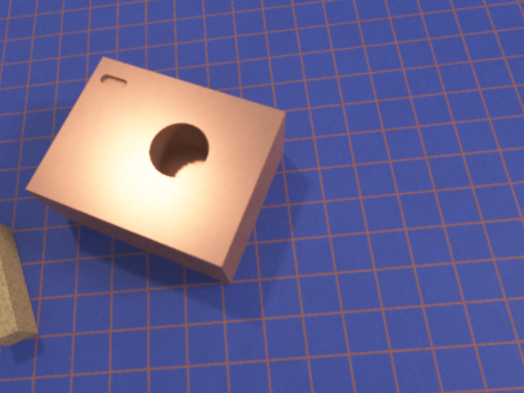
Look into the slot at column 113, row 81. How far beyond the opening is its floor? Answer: About 3 mm
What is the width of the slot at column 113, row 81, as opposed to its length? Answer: About 7 mm
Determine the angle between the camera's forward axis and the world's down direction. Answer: About 20 deg
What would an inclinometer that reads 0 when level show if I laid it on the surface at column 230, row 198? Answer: About 0 deg
